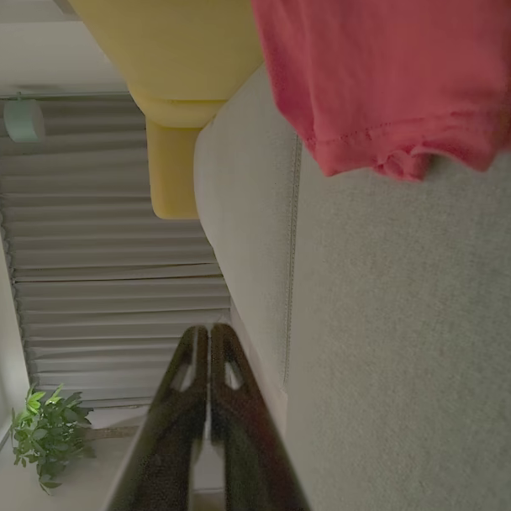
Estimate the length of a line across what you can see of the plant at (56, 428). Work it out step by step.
True size ≈ 69.4 cm
Edges: (15, 463), (83, 406)
Size in pixels = √((83 − 15)² + (463 − 406)²) = 89 px
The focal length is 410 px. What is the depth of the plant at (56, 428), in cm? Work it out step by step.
Distance = focal length × true size / size in pixels = 410 × 69.4 / 89 = 319.7 cm
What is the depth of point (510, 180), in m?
0.133
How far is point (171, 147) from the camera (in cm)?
263.4
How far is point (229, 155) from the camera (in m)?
0.933
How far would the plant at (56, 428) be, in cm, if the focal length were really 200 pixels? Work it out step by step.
Distance = focal length × true size / size in pixels = 200 × 69.4 / 89 = 156.0 cm
